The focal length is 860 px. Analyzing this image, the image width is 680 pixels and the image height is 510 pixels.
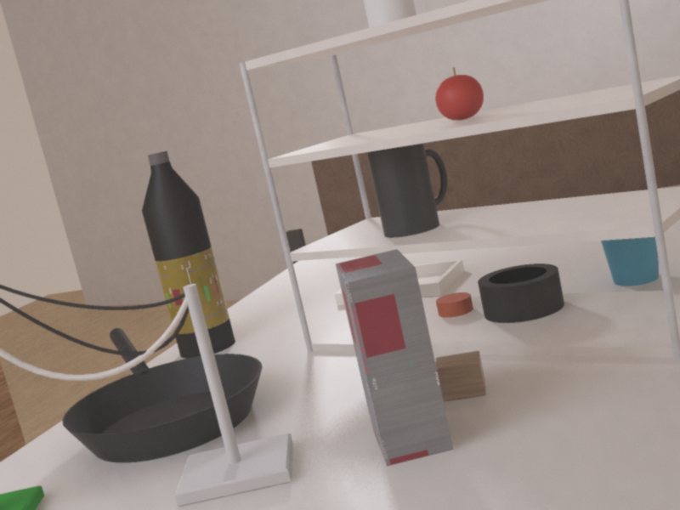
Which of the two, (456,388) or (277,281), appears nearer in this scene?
(456,388)

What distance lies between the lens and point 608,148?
1825mm

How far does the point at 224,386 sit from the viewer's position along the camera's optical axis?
43.71 inches

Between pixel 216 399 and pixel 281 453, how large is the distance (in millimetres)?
84

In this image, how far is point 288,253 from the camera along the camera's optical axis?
1.182 meters

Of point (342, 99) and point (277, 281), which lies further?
point (277, 281)

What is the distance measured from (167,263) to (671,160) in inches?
42.95

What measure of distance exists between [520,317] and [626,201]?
0.635 feet

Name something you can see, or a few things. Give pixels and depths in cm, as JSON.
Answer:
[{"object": "box", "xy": [394, 356], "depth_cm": 78.2}, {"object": "pan", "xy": [160, 405], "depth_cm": 110.7}, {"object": "bottle", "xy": [184, 254], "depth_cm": 127.7}, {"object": "block", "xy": [461, 376], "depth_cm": 91.2}]

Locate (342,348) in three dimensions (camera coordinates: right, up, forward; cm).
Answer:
(0.3, -12.7, 117.5)

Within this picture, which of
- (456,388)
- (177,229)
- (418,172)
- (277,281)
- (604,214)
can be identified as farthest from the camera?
(277,281)

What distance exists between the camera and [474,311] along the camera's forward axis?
1.186m

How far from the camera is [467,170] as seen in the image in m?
1.940

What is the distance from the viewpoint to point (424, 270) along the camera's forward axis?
1498mm

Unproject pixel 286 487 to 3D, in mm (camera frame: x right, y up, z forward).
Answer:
(-49, -216, 803)

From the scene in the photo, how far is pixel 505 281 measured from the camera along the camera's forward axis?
1174 millimetres

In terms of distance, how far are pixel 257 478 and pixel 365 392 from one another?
135mm

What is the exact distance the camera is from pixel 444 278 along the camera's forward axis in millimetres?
1382
